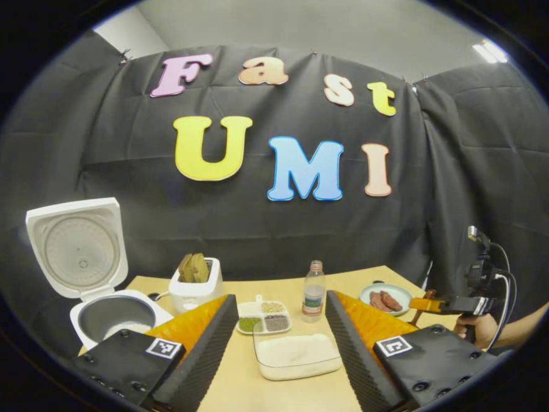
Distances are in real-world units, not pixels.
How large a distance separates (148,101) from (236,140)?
20.96 inches

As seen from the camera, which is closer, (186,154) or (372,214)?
(186,154)

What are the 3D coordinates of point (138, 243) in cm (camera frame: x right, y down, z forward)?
(-63.2, 19.3, 75.4)

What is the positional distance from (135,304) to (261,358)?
0.363 m

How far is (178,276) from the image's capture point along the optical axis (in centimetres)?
51.1

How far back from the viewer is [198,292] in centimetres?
44.3

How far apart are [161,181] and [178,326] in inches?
32.44

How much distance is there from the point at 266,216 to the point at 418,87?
1.223m

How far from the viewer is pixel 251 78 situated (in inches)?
31.27

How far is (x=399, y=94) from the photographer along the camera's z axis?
2.627 feet

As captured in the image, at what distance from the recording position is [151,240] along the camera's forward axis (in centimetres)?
77.0

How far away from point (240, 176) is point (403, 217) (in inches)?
32.78

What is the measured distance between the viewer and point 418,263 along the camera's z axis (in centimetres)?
85.4

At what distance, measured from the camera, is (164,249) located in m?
0.789

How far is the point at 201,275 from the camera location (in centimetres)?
52.5

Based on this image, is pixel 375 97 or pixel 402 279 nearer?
pixel 402 279

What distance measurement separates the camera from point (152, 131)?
28.35 inches

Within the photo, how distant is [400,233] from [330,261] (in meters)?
0.417

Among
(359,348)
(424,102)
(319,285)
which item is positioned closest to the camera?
(359,348)

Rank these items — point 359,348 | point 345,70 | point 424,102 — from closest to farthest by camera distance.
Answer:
point 359,348 < point 424,102 < point 345,70

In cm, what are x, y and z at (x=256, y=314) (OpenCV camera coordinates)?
(-6.0, 40.2, 55.7)

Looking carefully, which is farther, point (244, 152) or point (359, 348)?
point (244, 152)

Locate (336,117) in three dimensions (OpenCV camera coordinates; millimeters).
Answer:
(303, -501, 860)
